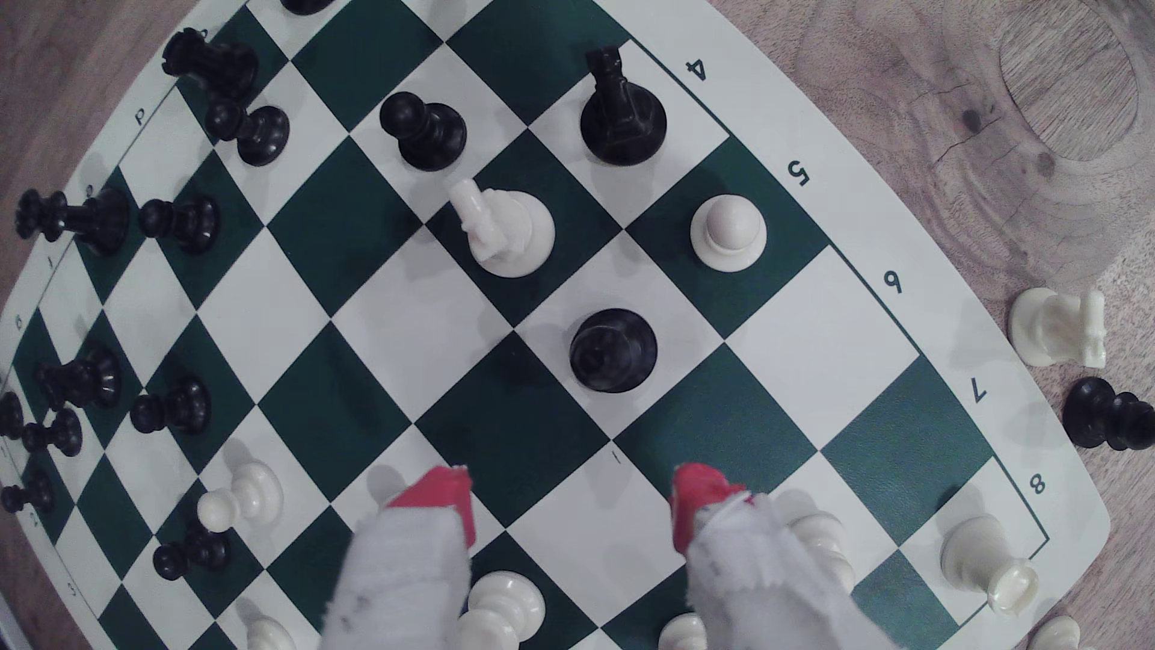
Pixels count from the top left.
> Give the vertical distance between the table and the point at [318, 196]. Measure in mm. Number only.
0
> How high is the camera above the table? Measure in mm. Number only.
185
